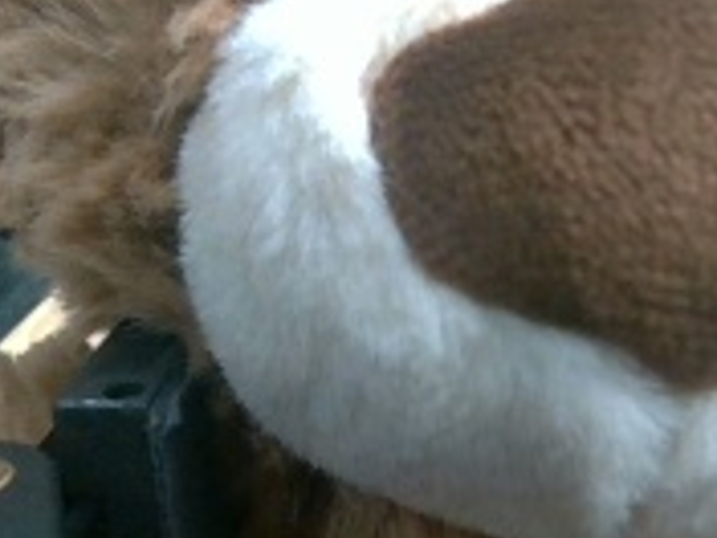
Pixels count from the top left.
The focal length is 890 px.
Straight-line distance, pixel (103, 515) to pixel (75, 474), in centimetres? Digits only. 0.4
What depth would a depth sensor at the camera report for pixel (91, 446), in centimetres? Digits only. 7.6
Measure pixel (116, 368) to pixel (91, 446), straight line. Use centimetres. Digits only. 0.8
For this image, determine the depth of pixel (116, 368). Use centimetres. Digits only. 8.0
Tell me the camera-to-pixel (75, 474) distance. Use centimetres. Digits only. 7.6
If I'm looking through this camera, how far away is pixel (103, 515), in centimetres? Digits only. 7.7
